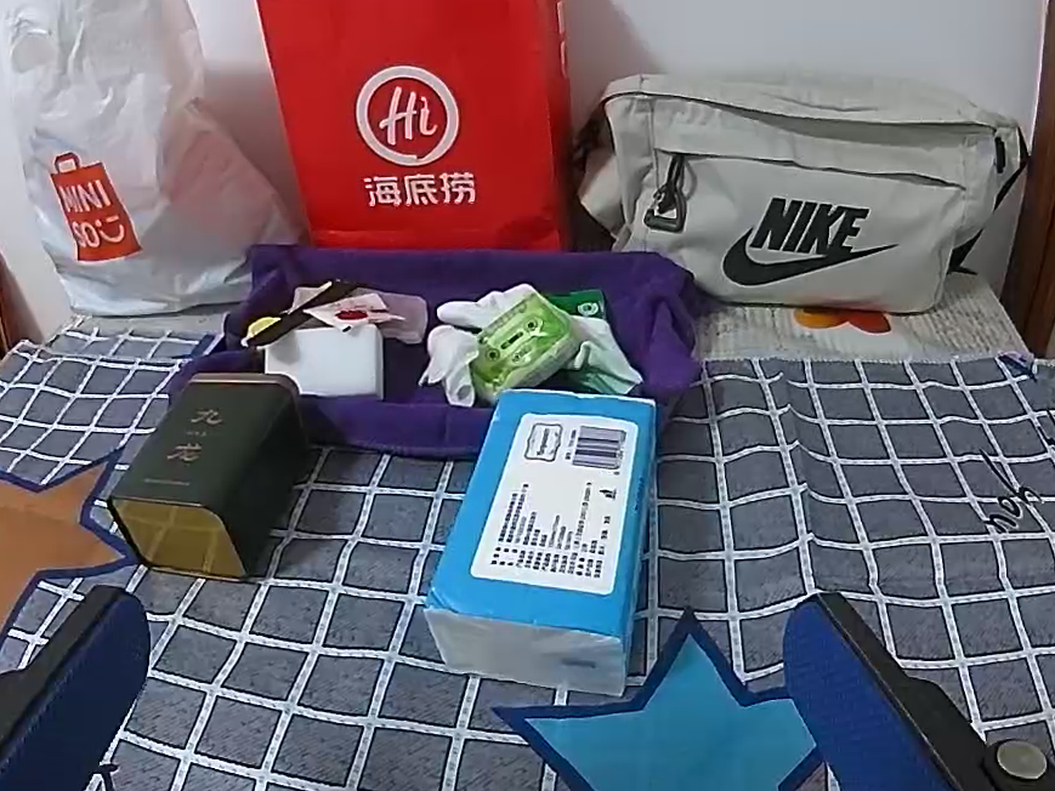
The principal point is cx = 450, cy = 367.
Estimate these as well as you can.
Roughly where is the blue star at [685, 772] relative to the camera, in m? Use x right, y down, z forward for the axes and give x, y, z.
(0.094, 0.171, 0.285)

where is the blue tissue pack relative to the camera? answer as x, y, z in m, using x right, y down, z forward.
(0.030, 0.088, 0.321)

